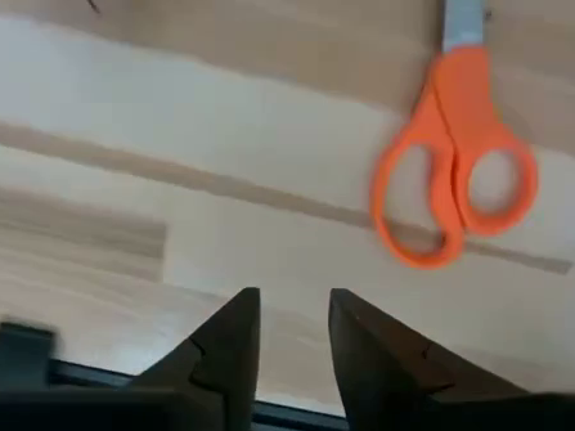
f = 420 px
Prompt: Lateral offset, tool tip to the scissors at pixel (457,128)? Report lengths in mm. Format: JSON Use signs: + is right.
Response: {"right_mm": 57}

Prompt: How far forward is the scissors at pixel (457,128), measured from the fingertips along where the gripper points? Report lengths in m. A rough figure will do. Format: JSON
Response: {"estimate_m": 0.05}

